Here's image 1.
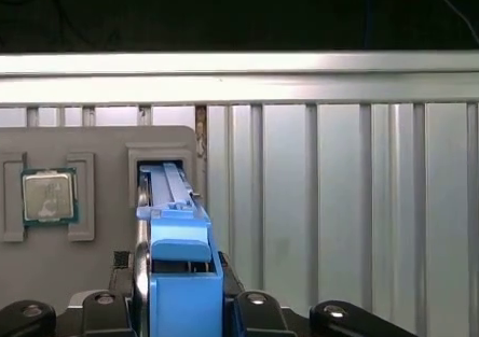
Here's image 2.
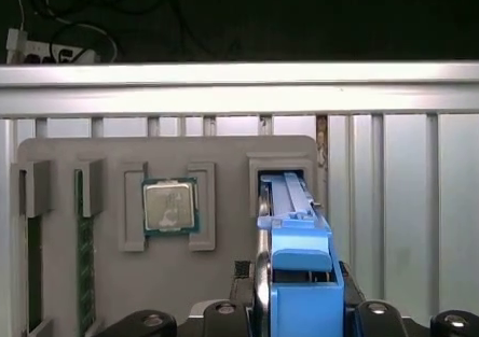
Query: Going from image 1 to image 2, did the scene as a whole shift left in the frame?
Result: No.
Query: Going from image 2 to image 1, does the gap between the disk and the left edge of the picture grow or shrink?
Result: Shrink.
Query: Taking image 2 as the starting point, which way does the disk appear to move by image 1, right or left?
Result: Left.
